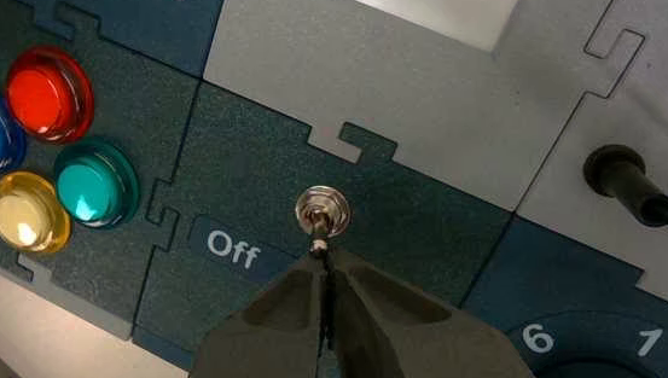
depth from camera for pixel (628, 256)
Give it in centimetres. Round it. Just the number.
15
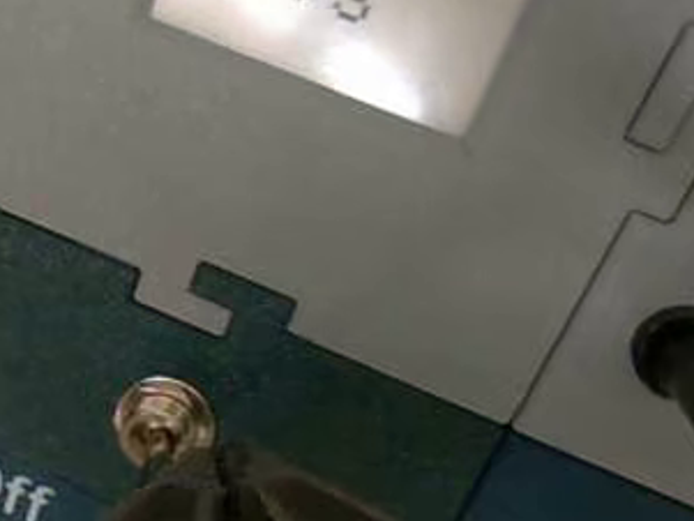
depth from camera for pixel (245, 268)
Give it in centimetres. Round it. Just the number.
15
